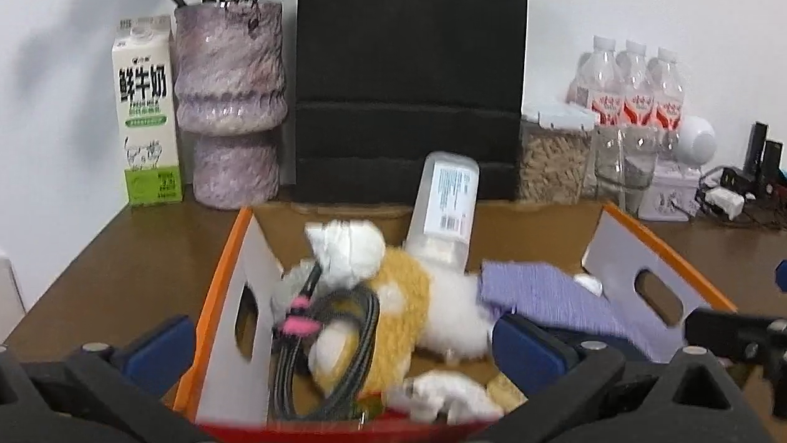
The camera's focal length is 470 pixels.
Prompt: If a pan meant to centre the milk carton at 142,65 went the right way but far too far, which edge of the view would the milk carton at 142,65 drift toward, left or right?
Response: right

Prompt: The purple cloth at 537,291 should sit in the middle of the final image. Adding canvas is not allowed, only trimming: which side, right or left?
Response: left

